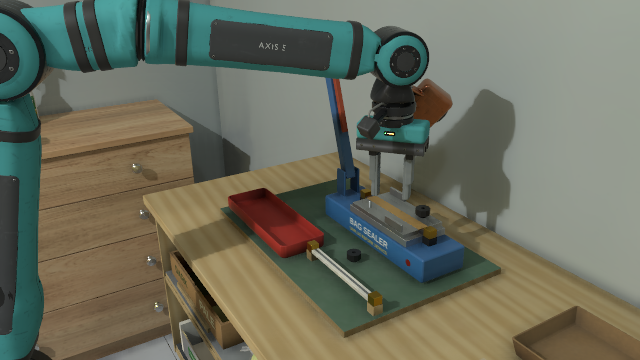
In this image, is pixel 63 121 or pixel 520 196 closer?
pixel 520 196

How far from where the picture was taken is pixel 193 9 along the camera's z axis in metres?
0.747

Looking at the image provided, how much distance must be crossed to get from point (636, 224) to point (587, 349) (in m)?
0.211

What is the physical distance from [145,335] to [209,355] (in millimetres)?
762

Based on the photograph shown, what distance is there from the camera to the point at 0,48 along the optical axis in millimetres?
684

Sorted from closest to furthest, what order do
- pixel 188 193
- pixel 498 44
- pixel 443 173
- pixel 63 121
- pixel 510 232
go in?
pixel 498 44 < pixel 510 232 < pixel 443 173 < pixel 188 193 < pixel 63 121

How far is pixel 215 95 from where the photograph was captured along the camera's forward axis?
89.67 inches

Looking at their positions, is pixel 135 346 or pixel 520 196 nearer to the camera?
pixel 520 196

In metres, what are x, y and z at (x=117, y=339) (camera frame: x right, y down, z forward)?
(-0.710, 0.559, 1.951)

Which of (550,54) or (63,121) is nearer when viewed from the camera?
(550,54)

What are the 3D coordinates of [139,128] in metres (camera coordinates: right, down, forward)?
(-0.587, -0.167, 1.809)

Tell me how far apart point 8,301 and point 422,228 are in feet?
2.140

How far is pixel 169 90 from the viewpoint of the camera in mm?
2172

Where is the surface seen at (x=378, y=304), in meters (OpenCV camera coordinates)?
(0.087, 0.185, 0.826)

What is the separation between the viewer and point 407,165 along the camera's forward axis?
2.963 ft

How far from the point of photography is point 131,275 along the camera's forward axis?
189.8 centimetres

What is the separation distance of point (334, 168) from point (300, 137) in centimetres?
35.1

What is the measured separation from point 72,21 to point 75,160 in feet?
3.494

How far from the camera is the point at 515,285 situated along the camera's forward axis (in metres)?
0.919

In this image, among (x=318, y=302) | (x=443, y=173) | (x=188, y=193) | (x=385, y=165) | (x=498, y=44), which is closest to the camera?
(x=318, y=302)

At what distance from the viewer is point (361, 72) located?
819 mm

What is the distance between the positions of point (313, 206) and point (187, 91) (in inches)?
48.13

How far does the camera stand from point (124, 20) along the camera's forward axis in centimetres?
71.6
